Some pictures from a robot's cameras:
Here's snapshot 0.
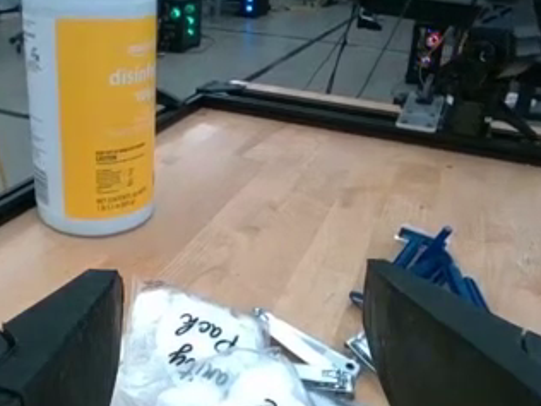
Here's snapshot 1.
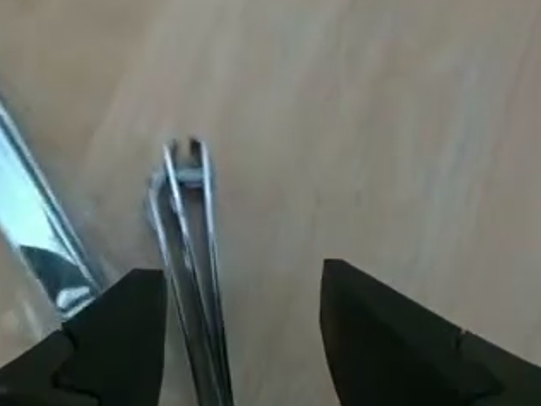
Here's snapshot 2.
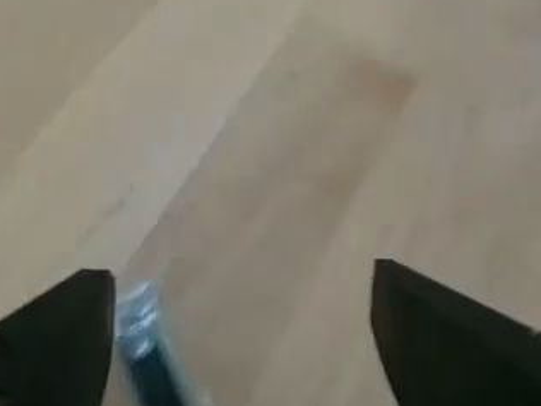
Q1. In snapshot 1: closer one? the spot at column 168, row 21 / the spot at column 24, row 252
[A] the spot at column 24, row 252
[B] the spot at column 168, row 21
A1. [A] the spot at column 24, row 252

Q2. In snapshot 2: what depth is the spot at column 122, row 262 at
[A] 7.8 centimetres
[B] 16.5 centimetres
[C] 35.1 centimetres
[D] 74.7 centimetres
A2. [B] 16.5 centimetres

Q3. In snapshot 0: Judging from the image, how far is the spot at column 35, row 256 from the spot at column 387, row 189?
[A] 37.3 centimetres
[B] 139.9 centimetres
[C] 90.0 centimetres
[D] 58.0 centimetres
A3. [A] 37.3 centimetres

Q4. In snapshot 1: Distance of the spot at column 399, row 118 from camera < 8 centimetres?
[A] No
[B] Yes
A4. [A] No

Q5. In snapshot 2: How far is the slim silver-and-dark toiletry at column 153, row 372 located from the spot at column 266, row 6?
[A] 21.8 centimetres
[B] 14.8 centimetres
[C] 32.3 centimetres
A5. [B] 14.8 centimetres

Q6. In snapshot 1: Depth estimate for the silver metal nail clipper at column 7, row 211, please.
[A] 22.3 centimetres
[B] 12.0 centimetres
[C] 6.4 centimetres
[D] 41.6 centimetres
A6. [B] 12.0 centimetres

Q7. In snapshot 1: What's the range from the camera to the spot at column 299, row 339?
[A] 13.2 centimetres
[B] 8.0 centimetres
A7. [A] 13.2 centimetres

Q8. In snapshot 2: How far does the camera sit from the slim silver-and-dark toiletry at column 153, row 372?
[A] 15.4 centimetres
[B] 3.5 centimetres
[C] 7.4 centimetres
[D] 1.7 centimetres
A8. [A] 15.4 centimetres

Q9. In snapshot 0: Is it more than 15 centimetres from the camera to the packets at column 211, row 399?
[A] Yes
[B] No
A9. [A] Yes

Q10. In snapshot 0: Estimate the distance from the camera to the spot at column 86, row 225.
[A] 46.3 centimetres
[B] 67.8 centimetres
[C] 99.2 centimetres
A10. [A] 46.3 centimetres

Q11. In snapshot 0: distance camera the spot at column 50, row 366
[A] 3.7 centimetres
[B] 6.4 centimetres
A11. [B] 6.4 centimetres

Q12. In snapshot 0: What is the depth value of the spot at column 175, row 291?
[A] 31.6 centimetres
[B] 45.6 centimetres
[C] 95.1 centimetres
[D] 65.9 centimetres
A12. [A] 31.6 centimetres

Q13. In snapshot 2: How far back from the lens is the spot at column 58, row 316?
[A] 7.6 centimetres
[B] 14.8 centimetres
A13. [A] 7.6 centimetres

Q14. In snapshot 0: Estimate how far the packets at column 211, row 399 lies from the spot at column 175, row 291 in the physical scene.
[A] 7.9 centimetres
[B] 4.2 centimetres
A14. [A] 7.9 centimetres

